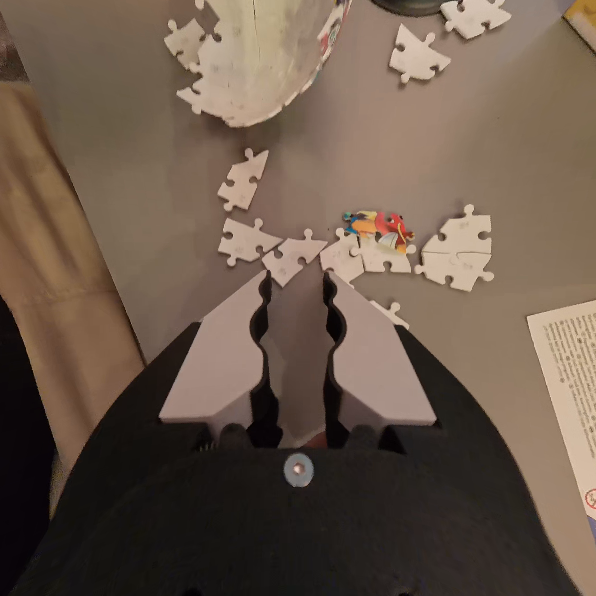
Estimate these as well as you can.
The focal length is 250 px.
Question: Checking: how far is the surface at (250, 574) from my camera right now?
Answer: Around 38 millimeters.

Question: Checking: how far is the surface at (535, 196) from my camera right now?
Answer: Around 155 millimeters.

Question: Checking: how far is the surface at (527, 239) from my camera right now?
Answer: Around 154 millimeters.

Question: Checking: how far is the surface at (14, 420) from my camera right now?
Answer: Around 157 millimeters.

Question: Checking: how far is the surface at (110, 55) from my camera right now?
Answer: Around 180 millimeters.

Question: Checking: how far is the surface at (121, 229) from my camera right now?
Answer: Around 174 millimeters.

